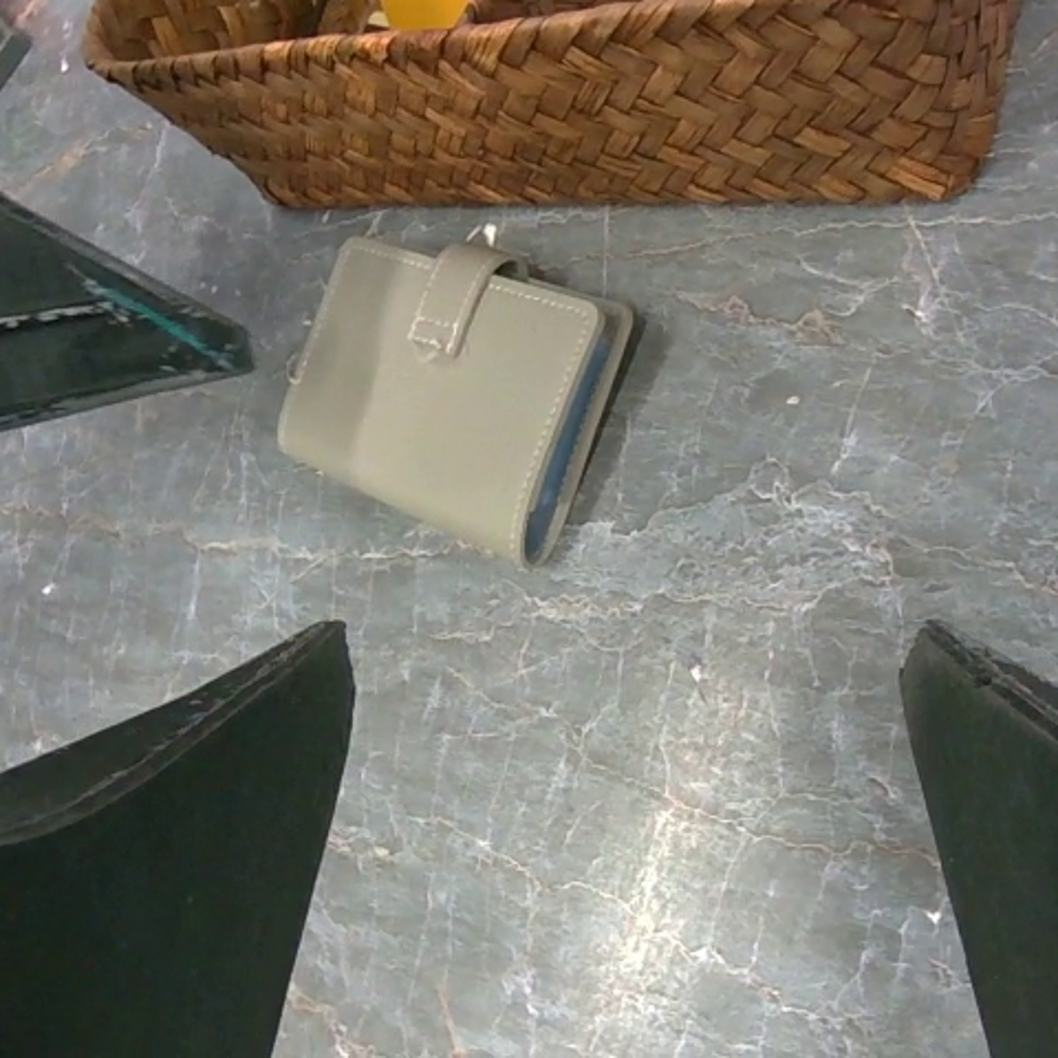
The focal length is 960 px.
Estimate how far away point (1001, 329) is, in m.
0.232
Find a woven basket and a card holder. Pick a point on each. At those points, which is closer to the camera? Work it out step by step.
Woven basket: at (657, 100), depth ~ 22.7 cm
Card holder: at (463, 358), depth ~ 27.0 cm
Depths: 22.7 < 27.0
Answer: woven basket
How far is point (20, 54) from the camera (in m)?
0.460
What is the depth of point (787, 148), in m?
0.237
